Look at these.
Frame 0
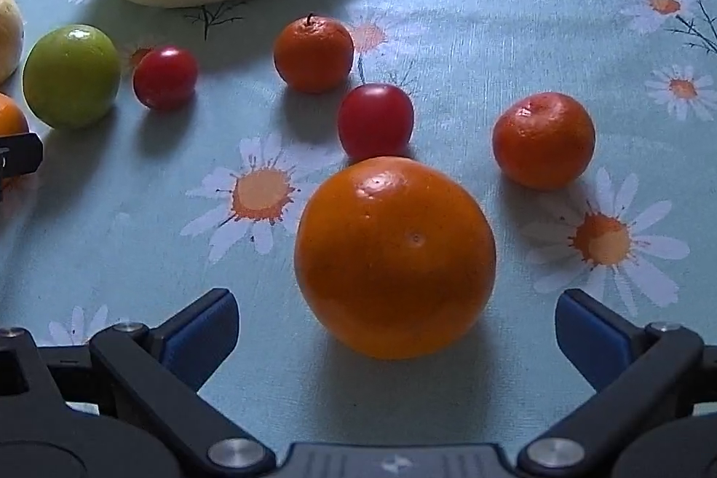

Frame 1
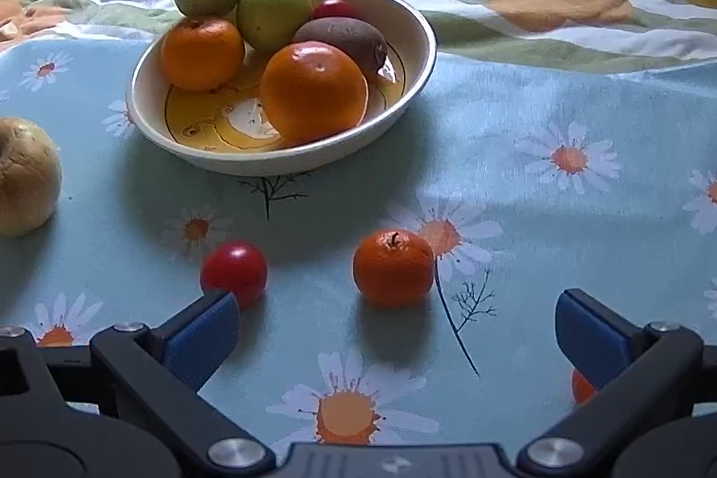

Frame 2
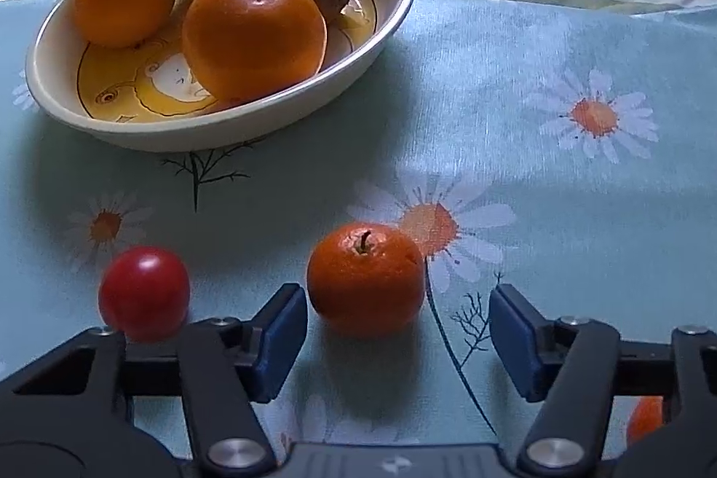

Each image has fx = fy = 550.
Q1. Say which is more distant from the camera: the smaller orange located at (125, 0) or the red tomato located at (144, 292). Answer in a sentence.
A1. The smaller orange is farther.

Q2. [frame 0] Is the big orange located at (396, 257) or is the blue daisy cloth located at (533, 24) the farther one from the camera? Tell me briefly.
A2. Looks like the blue daisy cloth.

